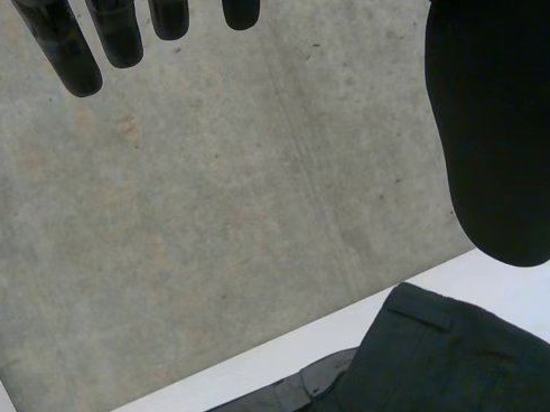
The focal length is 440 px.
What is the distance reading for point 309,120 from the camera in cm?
71.0

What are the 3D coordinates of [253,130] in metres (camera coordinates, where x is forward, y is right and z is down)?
(0.693, -0.034, -0.120)

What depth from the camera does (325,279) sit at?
0.75 metres

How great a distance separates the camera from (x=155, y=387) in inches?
27.91

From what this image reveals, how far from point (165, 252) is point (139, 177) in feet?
0.41

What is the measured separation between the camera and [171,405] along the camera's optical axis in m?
0.66

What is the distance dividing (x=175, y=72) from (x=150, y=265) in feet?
0.99

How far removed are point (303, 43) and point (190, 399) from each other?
0.58 m

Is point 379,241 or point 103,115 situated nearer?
point 103,115

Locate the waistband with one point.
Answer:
(432, 316)

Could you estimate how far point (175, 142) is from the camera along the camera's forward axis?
0.67m

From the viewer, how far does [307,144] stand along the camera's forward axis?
714mm

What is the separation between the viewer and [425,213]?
773 mm

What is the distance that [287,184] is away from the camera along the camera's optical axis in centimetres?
71.5

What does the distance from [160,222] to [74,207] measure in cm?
13.0

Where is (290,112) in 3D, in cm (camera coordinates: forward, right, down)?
(70.2, 2.5, -15.0)
